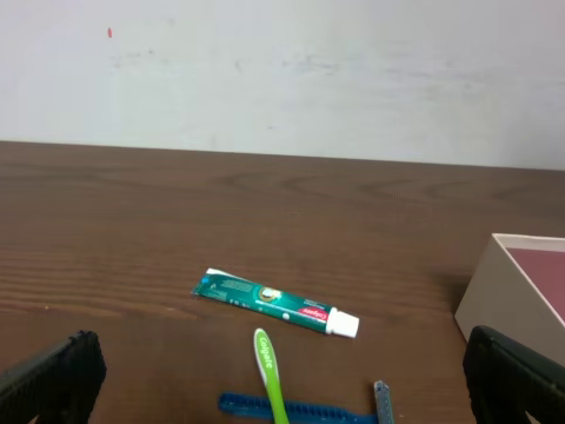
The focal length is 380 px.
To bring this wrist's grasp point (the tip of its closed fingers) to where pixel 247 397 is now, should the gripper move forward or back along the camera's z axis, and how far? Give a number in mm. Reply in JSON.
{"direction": "forward", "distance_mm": 159}

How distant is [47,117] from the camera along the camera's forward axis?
568mm

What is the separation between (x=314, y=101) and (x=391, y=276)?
0.306 meters

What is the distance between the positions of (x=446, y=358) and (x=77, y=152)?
54.9 centimetres

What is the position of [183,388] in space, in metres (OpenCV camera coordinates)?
(-0.069, 0.122, 0.261)

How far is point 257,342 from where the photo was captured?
282mm

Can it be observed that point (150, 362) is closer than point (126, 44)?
Yes

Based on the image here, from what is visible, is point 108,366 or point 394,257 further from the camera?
point 394,257

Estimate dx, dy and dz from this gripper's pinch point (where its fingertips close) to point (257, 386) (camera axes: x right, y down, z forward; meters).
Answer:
(-0.015, 0.089, 0.173)

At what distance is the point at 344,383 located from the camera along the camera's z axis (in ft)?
0.905

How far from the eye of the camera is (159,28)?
0.513 metres

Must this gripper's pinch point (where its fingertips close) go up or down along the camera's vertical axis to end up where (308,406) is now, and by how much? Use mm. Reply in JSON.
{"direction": "down", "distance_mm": 95}

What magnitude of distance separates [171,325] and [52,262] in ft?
0.480

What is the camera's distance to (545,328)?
0.229 metres

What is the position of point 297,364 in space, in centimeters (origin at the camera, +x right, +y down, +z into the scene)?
(1.1, 11.5, 28.7)

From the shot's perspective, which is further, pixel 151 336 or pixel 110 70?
pixel 110 70

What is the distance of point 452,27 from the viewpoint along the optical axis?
531 millimetres

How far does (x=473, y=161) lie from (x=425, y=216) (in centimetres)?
22.6

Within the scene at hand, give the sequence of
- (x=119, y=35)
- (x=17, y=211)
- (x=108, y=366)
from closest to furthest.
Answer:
(x=108, y=366) < (x=17, y=211) < (x=119, y=35)

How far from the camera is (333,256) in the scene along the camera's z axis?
404mm

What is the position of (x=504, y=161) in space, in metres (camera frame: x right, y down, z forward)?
(0.374, -0.084, 0.649)

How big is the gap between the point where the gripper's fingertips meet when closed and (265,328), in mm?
227

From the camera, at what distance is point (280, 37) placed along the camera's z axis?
1.729 ft

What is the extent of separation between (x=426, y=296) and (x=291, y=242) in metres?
0.147

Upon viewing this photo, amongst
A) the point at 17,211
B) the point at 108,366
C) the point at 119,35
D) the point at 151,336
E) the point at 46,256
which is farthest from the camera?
the point at 119,35

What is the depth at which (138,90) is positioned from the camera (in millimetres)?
555
